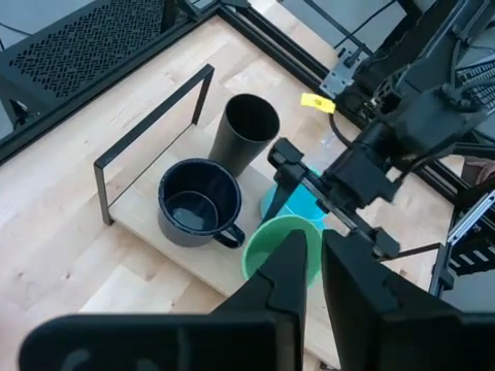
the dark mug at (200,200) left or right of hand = Left.
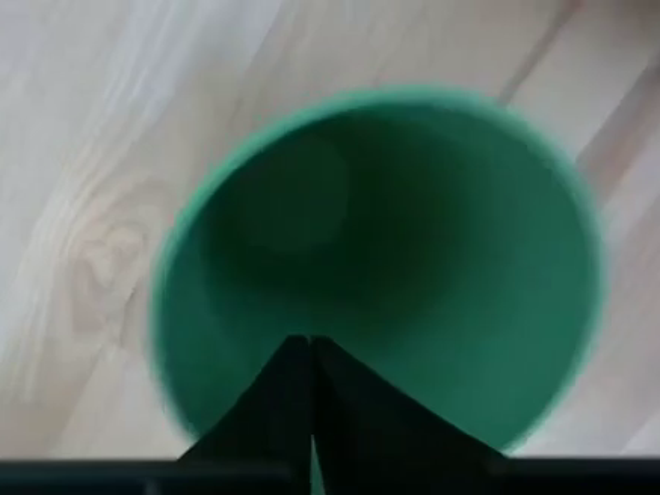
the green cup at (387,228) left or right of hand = Right.
